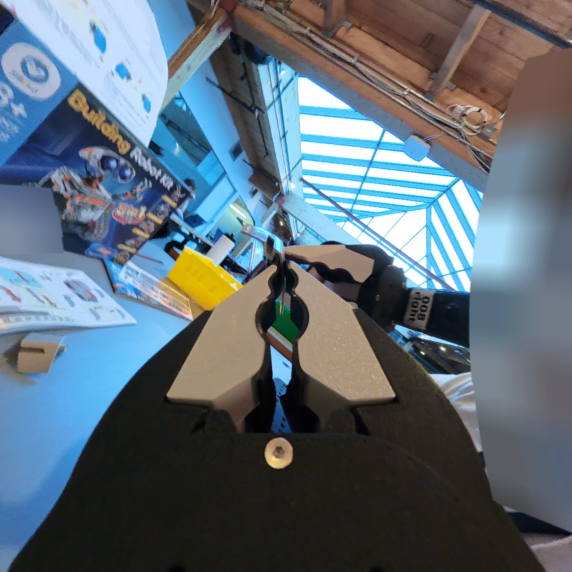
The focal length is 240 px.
Seen from the camera, the grey counter located at (x=62, y=418) lies at a depth of 0.19 m.
Measured from the camera, the surface at (x=173, y=99) is 4.34 m away.
The dark-blue kit box located at (x=102, y=185) sits 0.38 m from the camera.
